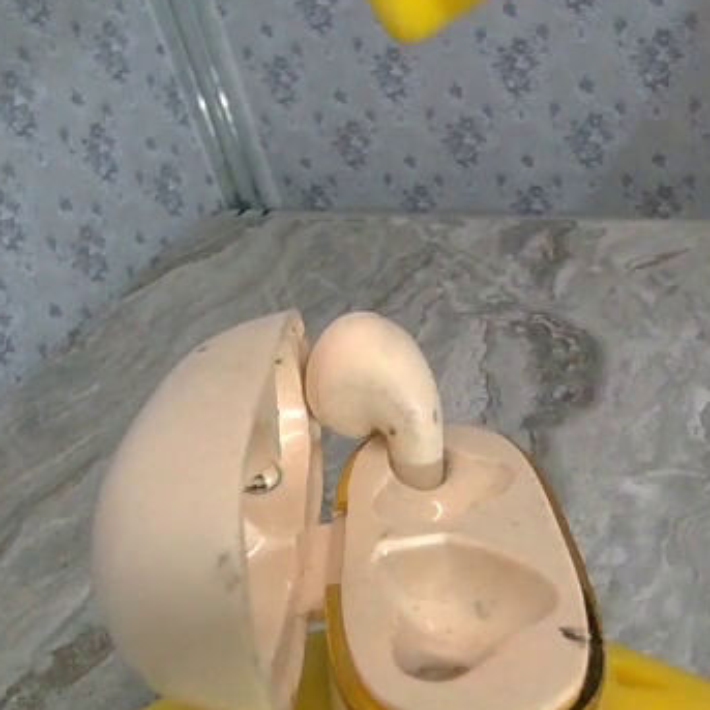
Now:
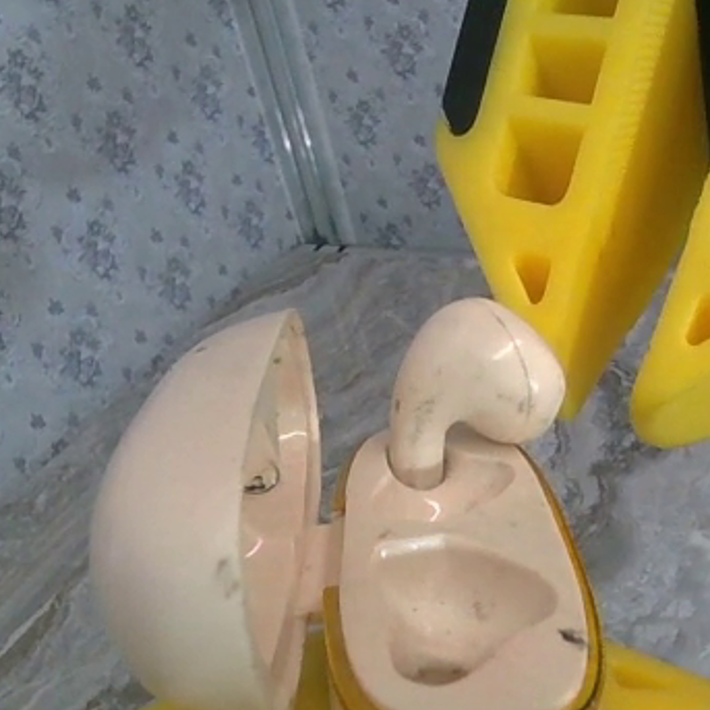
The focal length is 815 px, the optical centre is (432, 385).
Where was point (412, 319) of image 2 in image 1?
[339, 280]
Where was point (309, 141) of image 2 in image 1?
[225, 101]
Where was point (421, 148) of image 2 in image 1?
[342, 104]
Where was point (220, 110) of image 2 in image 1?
[128, 69]
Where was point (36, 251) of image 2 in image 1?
out of view
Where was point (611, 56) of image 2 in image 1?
moved
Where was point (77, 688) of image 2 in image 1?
out of view
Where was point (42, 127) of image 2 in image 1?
out of view
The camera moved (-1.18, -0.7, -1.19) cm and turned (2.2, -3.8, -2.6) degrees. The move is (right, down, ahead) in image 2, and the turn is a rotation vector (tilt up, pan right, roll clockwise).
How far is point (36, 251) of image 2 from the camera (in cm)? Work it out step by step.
Match in image 1: out of view, so can't triangulate
Estimated depth ≈ 58.4 cm
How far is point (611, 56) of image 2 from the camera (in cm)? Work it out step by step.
Match in image 1: it moved, so can't triangulate
Estimated depth ≈ 8.5 cm
